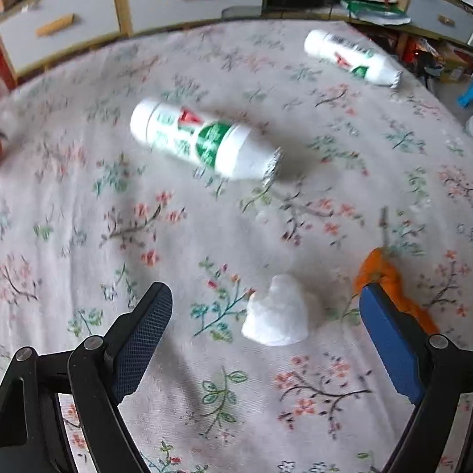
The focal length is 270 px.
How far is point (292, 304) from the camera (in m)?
0.131
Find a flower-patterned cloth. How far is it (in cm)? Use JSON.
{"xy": [84, 216], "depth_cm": 15.8}
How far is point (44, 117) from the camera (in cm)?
20.4
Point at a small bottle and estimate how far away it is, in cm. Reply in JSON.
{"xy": [371, 65], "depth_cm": 25.3}
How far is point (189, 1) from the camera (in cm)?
52.8
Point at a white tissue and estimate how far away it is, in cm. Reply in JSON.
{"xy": [277, 317], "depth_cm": 12.8}
